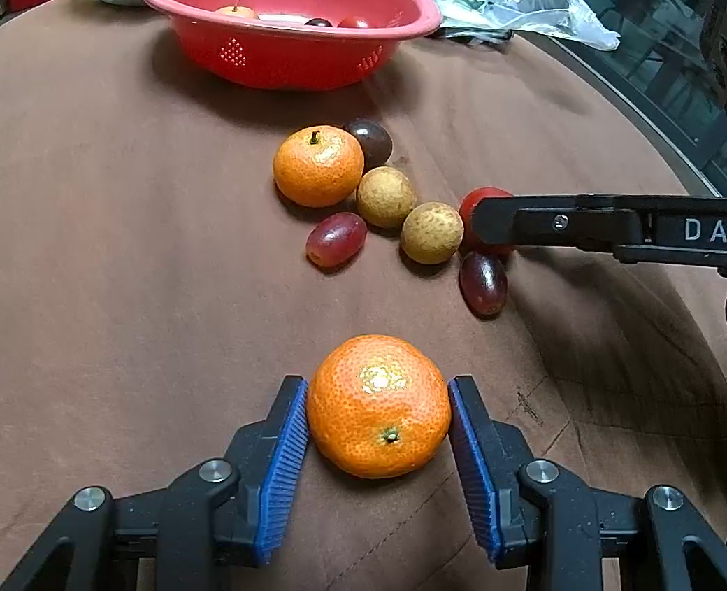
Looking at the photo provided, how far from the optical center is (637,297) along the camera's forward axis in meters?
0.205

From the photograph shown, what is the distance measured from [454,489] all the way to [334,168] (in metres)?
0.127

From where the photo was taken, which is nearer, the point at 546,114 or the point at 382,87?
the point at 382,87

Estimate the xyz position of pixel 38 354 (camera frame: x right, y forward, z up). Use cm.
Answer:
(-11.4, 11.9, -2.2)

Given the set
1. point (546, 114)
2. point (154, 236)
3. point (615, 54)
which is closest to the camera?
point (154, 236)

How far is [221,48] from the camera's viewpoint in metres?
0.192

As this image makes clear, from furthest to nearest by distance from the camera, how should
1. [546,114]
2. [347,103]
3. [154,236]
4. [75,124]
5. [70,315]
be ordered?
[546,114] > [347,103] > [75,124] > [154,236] > [70,315]

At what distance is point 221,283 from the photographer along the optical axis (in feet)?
0.502

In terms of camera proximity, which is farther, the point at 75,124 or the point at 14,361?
the point at 75,124

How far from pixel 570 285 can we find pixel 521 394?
0.072 metres

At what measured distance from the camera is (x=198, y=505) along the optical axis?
0.069 m

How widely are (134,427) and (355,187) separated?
0.125m

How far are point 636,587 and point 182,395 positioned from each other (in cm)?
13.1

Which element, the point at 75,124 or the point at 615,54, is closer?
the point at 75,124

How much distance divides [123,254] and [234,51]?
0.401 feet

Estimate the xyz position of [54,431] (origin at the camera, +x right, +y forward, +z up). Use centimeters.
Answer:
(-9.9, 10.7, -4.4)

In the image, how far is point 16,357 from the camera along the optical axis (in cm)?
11.5

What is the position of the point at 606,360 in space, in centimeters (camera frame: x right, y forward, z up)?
(11.1, 17.4, -3.1)

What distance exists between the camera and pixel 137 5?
27.5 centimetres

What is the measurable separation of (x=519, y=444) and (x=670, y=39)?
2.686m

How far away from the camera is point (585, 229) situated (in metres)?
0.123

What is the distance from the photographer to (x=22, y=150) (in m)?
0.165

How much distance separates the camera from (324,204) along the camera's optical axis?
0.575 feet
